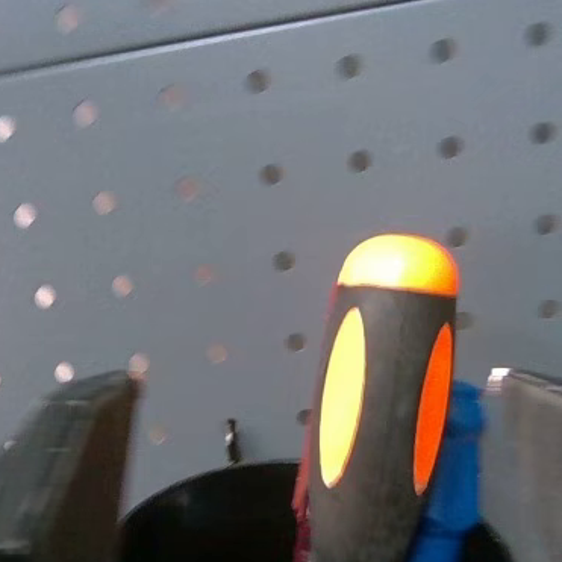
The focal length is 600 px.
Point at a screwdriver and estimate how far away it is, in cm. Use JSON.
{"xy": [377, 426], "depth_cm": 11.0}
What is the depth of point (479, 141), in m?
0.178
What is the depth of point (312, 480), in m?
0.119
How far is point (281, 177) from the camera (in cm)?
18.7
